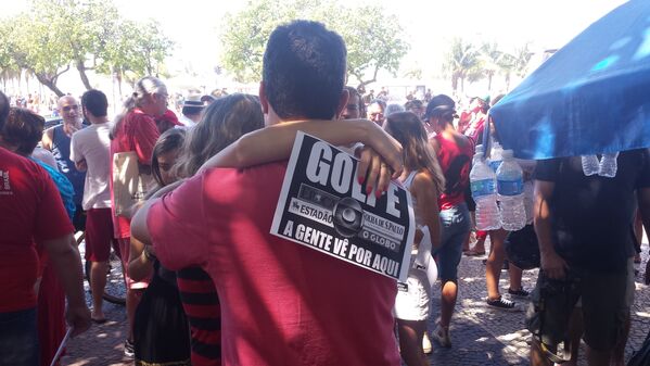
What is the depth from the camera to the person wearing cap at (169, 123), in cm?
502.7
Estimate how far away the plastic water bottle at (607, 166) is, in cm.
302.9
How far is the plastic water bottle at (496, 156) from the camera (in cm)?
578.5
